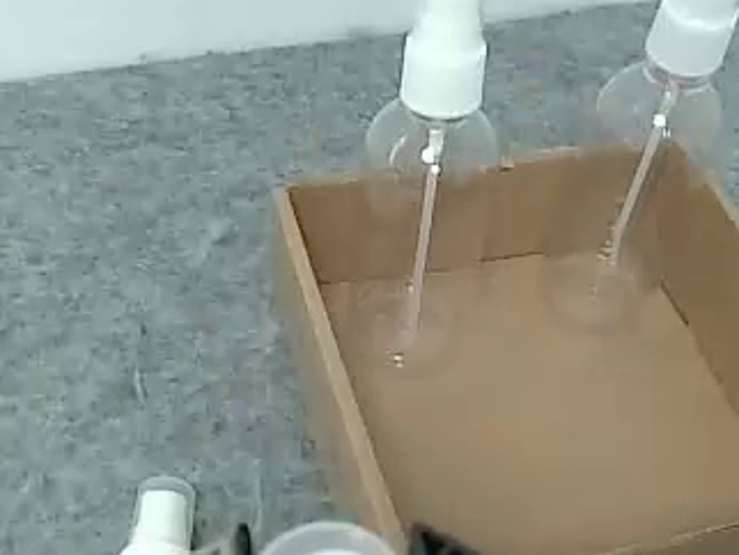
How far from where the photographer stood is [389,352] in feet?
1.090

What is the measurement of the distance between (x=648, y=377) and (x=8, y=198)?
21.6 centimetres

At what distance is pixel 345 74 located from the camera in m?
0.395

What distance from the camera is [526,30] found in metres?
0.438

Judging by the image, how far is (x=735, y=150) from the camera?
0.388m

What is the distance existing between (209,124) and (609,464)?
0.182 meters

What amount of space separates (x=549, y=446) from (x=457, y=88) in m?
0.113

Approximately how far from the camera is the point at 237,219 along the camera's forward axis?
13.67 inches

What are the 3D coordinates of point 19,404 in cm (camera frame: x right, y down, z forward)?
(-10.2, 3.7, 30.1)

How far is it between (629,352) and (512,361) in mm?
38

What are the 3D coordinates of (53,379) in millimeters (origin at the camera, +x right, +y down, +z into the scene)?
(-93, 30, 307)

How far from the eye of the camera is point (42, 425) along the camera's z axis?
0.298 metres

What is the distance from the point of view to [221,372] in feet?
1.020

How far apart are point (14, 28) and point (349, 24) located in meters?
0.133

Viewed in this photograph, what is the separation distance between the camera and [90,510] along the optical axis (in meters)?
0.284

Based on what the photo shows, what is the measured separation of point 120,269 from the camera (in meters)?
0.332

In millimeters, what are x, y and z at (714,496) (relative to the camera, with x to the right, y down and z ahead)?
(104, 65, 303)

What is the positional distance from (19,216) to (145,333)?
64 mm
